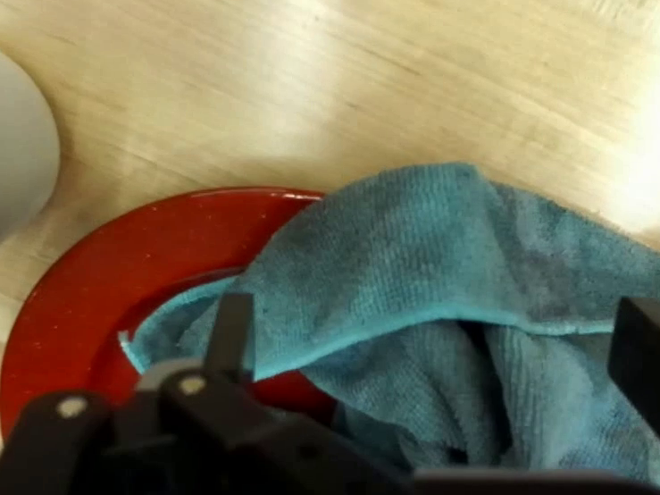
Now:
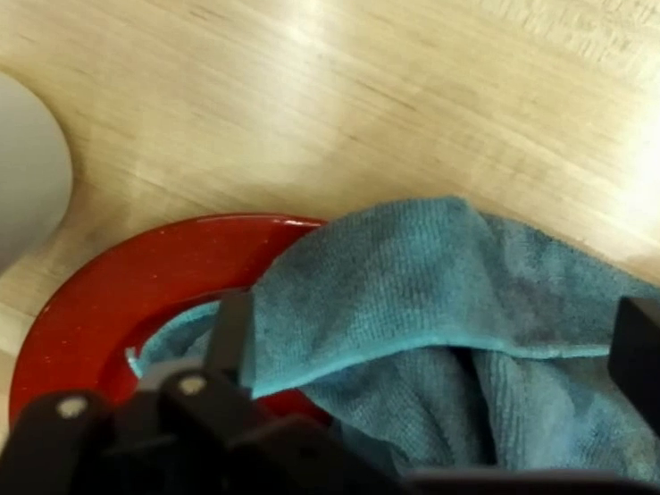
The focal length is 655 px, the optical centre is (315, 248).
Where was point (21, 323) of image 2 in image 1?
[9, 309]
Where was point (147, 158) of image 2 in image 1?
[138, 132]
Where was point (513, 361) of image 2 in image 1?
[528, 337]
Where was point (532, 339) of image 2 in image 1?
[547, 314]
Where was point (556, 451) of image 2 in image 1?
[574, 432]
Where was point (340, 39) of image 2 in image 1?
[338, 0]
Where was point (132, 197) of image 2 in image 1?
[123, 173]
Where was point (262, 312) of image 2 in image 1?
[260, 291]
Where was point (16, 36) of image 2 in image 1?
out of view
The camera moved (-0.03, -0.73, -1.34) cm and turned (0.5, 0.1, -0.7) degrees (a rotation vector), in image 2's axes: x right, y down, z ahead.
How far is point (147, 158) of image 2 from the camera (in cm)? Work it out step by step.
In image 1: (138, 132)
Lens distortion: small
With the camera's turn undone = (138, 132) rotated by (-0.5, -0.1, 0.7) degrees = (138, 136)
Parallax in y = 136 - 158 = -22 px
Pixels from centre = 136 - 248 = -112 px
Depth = (focal length * move down - pixels from centre * move ahead) / parallax = (655 * (-0.73) - (-112) * (-1.34)) / (-22) = (-478.15 - 150.08) / (-22) = -628.23 / (-22) = 28.6 cm
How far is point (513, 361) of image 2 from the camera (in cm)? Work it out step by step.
In image 1: (528, 337)
Lens distortion: small
With the camera's turn undone = (528, 337) rotated by (-0.5, -0.1, 0.7) degrees = (526, 345)
Parallax in y = 345 - 361 = -16 px
Pixels from centre = 345 - 248 = 97 px
Depth = (focal length * move down - pixels from centre * move ahead) / parallax = (655 * (-0.73) - 97 * (-1.34)) / (-16) = (-478.15 - (-129.98)) / (-16) = -348.17 / (-16) = 21.8 cm
